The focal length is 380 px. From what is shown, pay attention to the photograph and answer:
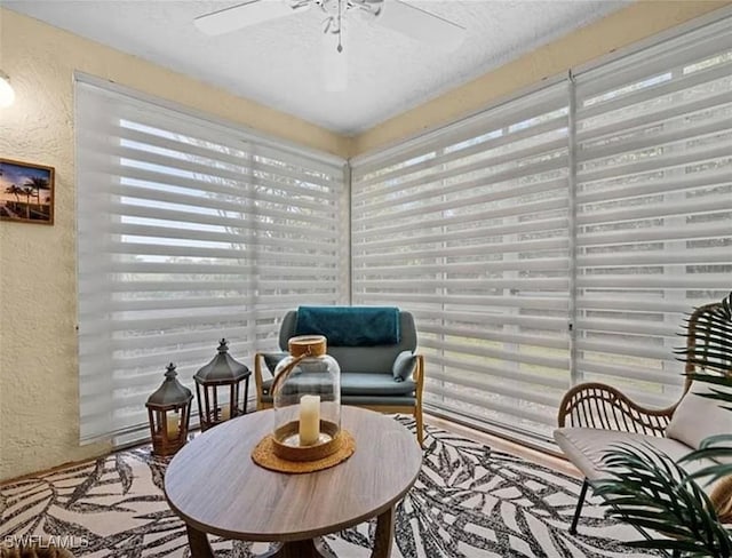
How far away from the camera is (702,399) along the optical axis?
155 centimetres

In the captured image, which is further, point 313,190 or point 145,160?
point 313,190

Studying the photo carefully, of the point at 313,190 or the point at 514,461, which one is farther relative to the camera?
the point at 313,190

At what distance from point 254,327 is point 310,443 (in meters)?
1.94

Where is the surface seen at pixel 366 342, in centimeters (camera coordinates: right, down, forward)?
(0, 49, 292)

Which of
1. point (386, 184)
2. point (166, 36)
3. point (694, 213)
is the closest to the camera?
point (694, 213)

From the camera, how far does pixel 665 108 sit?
6.42ft

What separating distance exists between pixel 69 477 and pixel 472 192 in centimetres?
308

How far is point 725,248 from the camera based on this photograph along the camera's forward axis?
5.86ft

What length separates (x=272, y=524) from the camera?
94 cm

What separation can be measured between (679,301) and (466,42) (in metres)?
1.89

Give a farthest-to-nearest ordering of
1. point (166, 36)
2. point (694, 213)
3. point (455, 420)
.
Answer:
point (455, 420)
point (166, 36)
point (694, 213)

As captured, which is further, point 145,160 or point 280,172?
point 280,172

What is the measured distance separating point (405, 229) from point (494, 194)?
0.86 meters

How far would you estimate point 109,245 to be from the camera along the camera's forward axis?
2396 mm

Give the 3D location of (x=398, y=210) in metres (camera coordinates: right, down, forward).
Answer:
(0.29, -0.61, 3.39)

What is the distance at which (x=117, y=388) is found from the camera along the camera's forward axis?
7.90 ft

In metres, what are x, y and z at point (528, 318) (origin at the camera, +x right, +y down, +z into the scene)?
(1.06, 0.26, 2.48)

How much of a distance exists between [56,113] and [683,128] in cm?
338

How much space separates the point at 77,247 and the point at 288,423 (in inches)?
71.3

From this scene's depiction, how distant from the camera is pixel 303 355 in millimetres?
1372

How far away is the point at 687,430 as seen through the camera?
1.50 m

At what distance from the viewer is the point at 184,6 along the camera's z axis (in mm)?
2027
